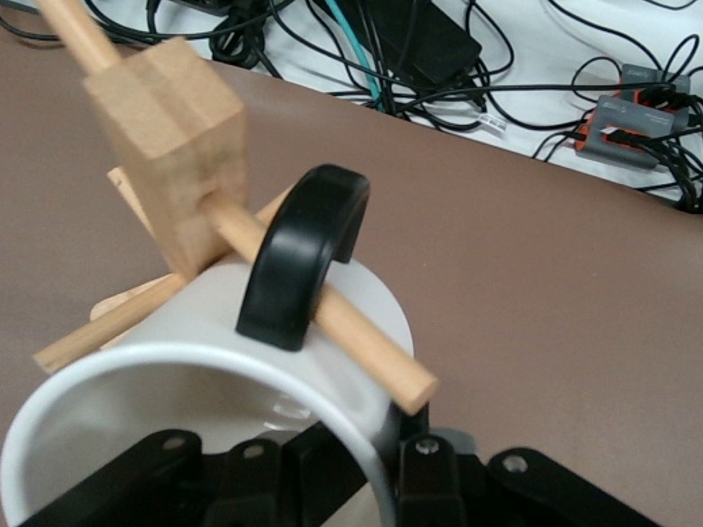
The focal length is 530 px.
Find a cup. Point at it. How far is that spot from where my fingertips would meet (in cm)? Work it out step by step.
Where the fingertips would meet: at (389, 426), depth ≈ 16.4 cm
Cup: at (233, 405), depth ≈ 17.8 cm
Ahead = object depth - fingertip depth = 17.8 - 16.4 = 1.4 cm
Right of the fingertips ≈ -5.4 cm
Down from the fingertips ≈ -0.2 cm
Straight-line distance = √(ahead² + right² + down²) = √(1.4² + (-5.4)² + (-0.2)²) = 5.6 cm
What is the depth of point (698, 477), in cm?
48.0
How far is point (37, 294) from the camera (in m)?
0.401
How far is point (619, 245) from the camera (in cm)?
55.3
